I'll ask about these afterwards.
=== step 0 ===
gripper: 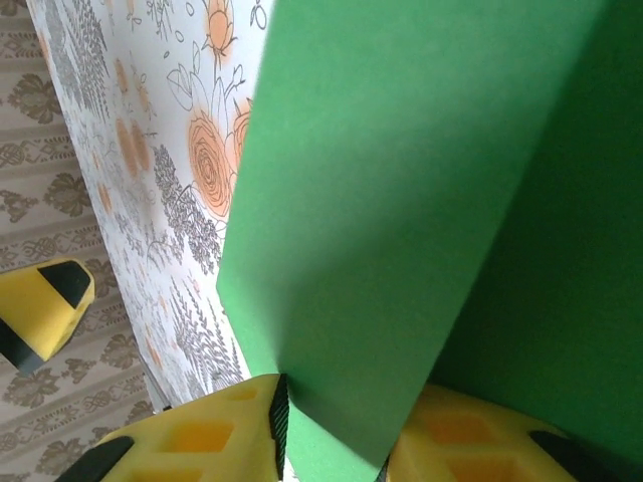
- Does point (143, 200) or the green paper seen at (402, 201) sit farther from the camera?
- Point (143, 200)
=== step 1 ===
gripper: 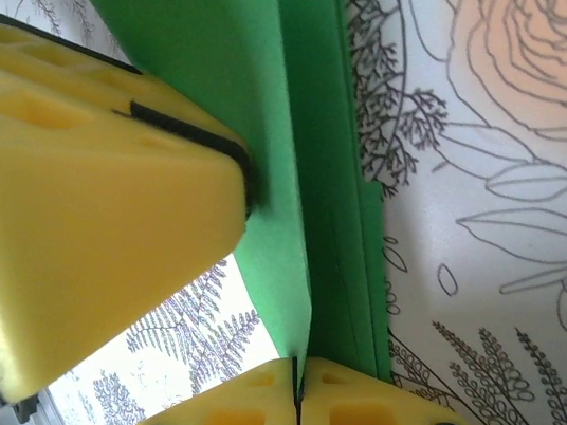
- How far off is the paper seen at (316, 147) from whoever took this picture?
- About 3.0 inches
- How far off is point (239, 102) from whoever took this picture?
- About 3.0 inches
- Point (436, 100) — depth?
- About 2.6 inches
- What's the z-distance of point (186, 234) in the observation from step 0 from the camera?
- About 8.2 inches
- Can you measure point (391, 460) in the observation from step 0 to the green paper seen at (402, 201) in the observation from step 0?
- About 1.9 inches
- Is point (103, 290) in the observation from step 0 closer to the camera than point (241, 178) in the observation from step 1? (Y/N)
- N
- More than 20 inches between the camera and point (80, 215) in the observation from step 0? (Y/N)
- Y
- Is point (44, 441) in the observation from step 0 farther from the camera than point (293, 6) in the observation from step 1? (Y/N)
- Y
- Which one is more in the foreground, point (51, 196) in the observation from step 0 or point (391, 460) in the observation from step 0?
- Point (391, 460) in the observation from step 0
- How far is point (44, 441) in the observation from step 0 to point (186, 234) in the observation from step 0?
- About 25.9 inches
